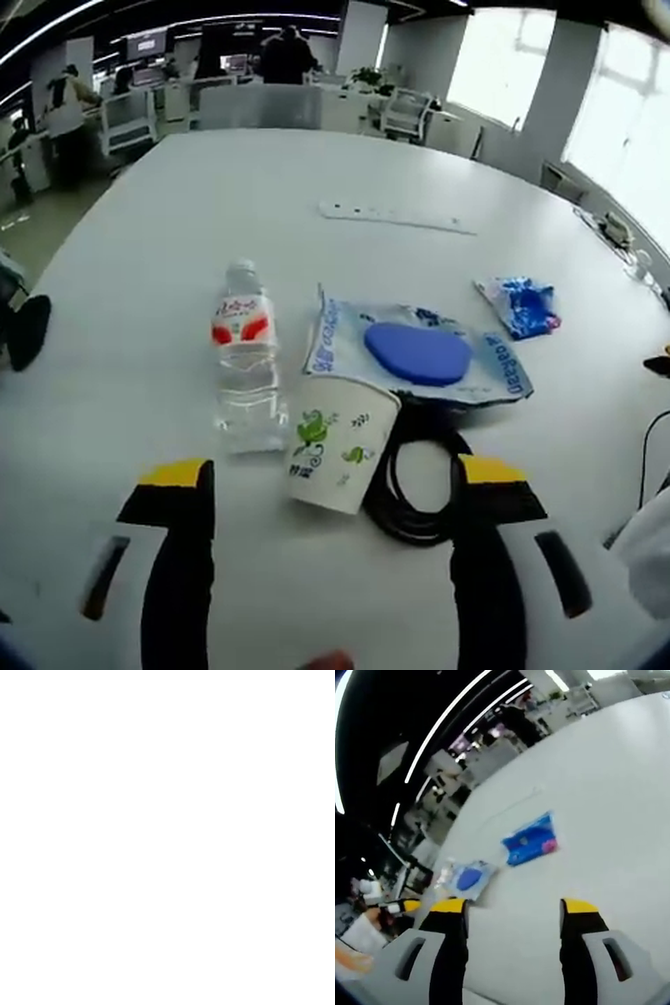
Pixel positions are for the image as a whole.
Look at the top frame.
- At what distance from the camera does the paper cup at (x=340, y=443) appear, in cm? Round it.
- 17 centimeters.
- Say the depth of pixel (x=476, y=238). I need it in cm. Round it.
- 48 centimeters.
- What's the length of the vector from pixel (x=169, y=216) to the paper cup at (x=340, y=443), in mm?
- 422 millimeters.
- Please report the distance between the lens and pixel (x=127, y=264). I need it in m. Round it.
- 0.31 meters.
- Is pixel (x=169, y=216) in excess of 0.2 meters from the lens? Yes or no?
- Yes.
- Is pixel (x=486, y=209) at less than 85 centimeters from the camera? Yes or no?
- Yes.
